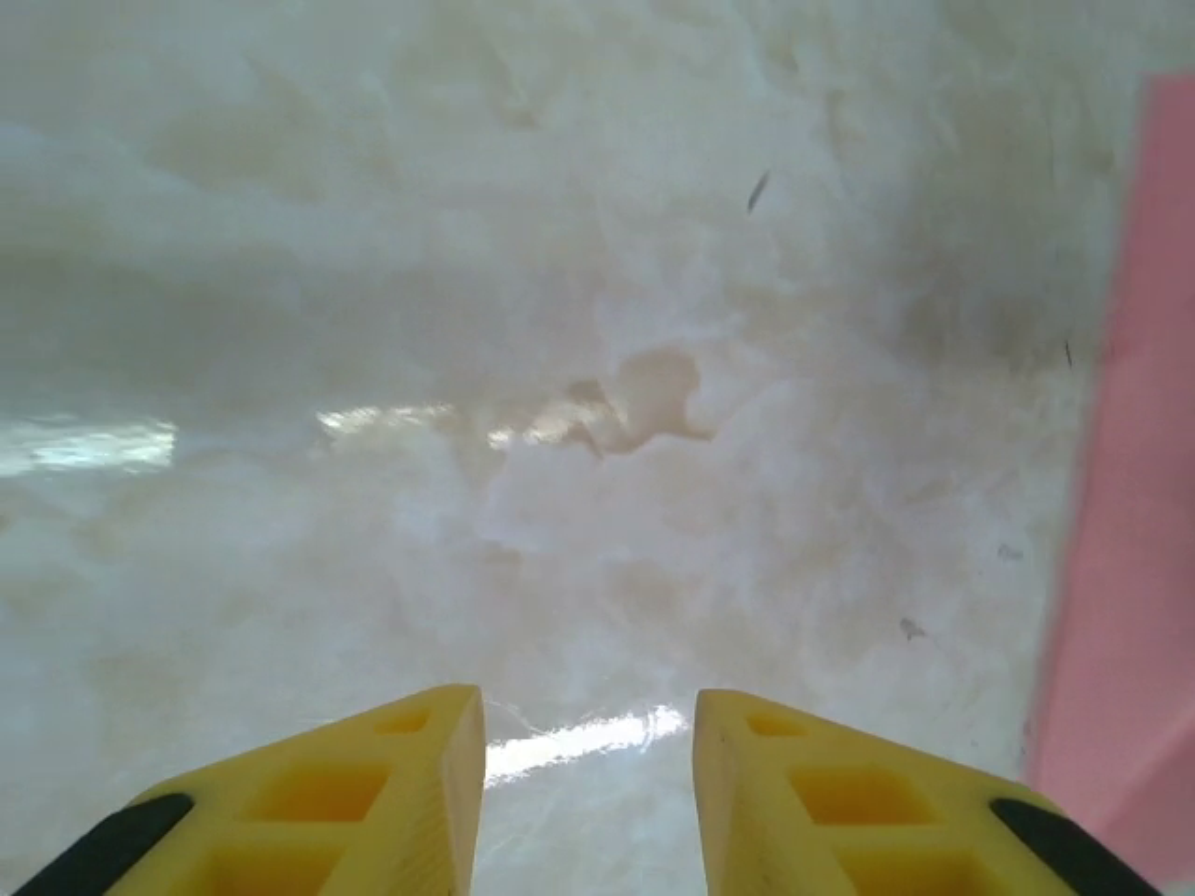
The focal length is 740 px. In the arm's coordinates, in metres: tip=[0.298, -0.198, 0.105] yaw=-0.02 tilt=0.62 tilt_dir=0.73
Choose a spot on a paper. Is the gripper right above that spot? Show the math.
Paper: pixel (1123, 562)
Where the gripper would land: (411, 580)
Offset right in the picture ≈ 0.286 m
Offset up in the picture ≈ -0.017 m (measured in the arm's xy plane; from this camera angle, the point appears above the landing spot)
Picture right, in the arm's axes = (cos(yaw), sin(yaw)) = (cos(-0.02), sin(-0.02)) = (1.000, -0.020)
Picture up, in the arm's axes = (-sin(yaw), cos(yaw)) = (0.020, 1.000)
Move = offset right × picture right + offset up × picture up = 0.286 × (1.000, -0.020) + (-0.017) × (0.020, 1.000) = (0.286, -0.023) m
Target = tip + move = (0.298, -0.198) + (0.286, -0.023) = (0.584, -0.221) m
Distance to move = √(0.286² + (-0.023)²) = 0.287 m
Lined up (within 0.02 m)? 0.287 ≥ 0.02, so no
